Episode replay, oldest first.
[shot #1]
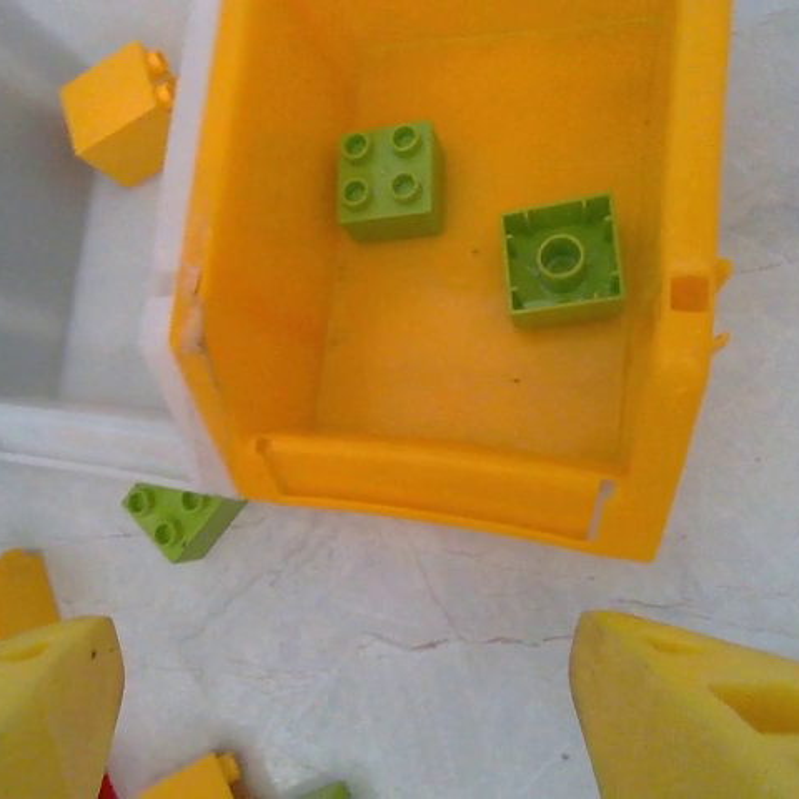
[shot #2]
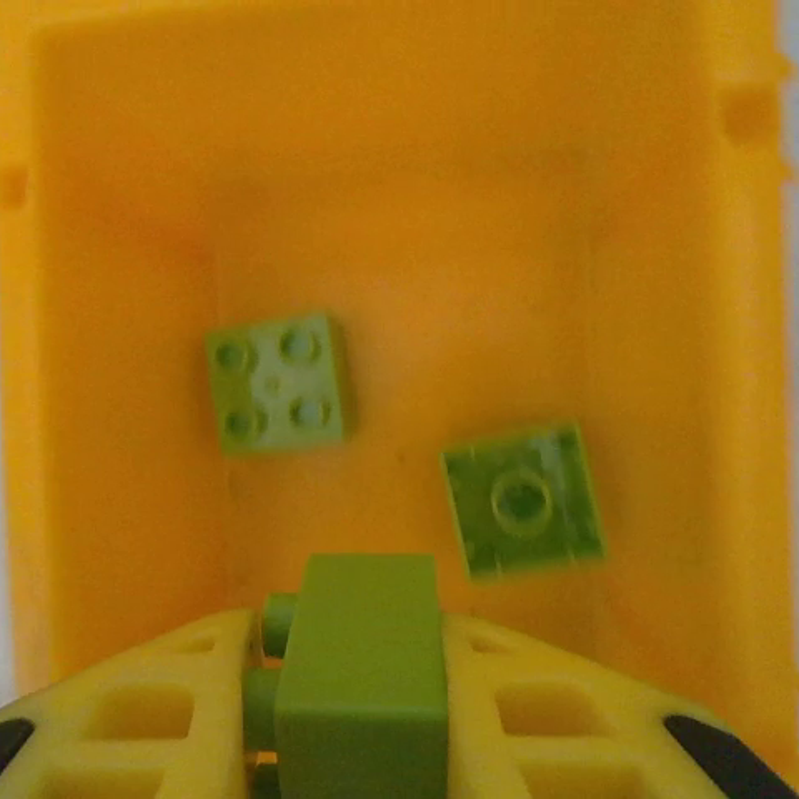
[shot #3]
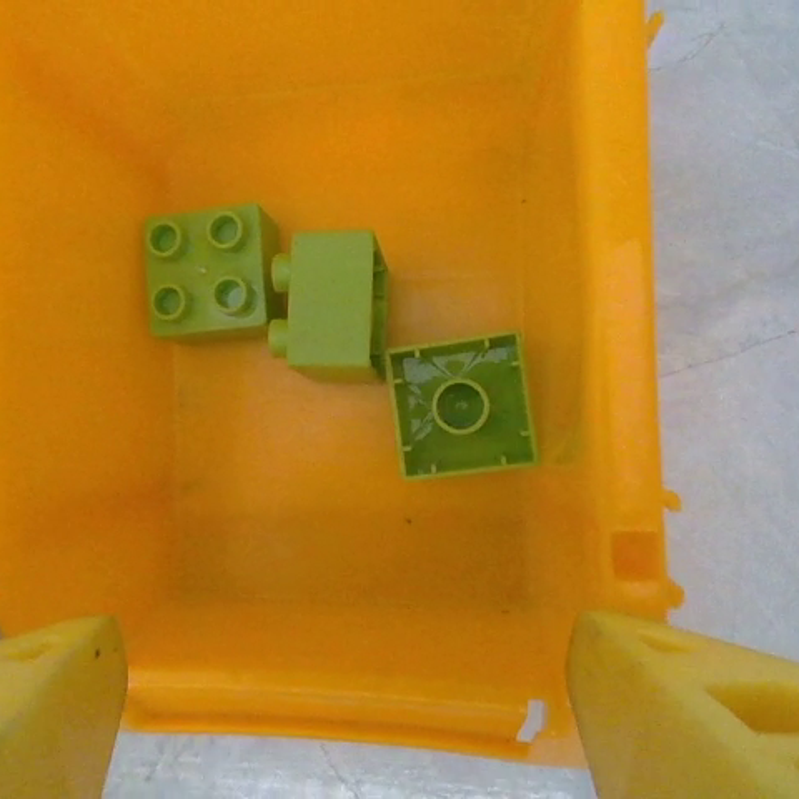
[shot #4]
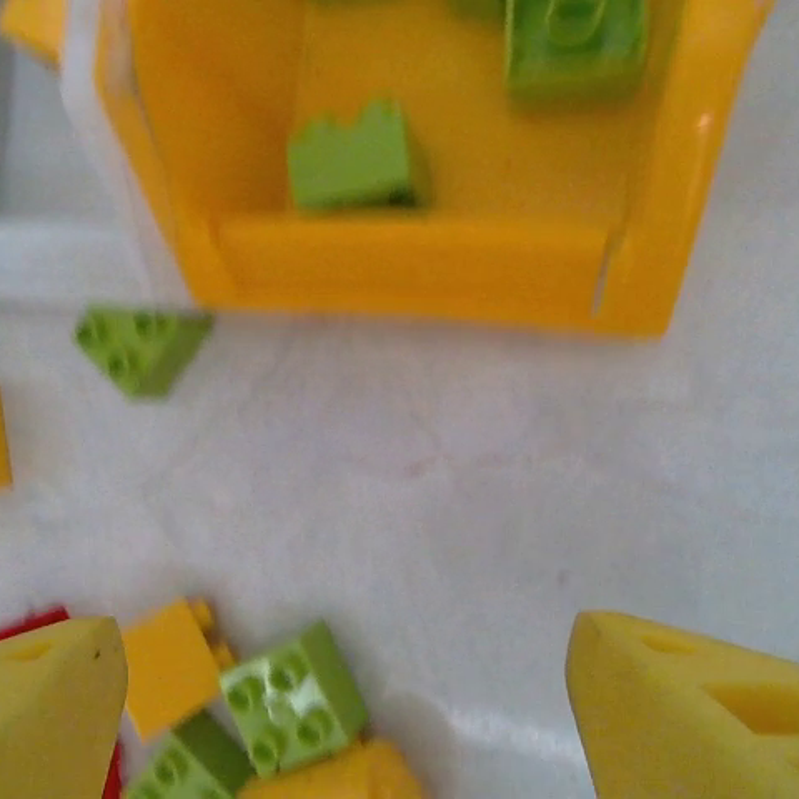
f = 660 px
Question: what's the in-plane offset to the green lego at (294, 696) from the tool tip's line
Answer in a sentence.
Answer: Jog 1.3 cm left and 8.5 cm down.

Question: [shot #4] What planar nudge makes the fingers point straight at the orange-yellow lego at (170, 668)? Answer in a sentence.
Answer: Go 5.1 cm left and 8.7 cm down.

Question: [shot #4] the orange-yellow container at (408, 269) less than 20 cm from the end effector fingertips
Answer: yes

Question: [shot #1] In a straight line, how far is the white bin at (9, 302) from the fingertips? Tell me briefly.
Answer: 21.6 cm, roughly.

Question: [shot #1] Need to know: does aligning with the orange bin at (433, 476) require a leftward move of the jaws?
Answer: no

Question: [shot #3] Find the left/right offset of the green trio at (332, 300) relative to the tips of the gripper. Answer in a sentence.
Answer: It's 0.2 cm left.

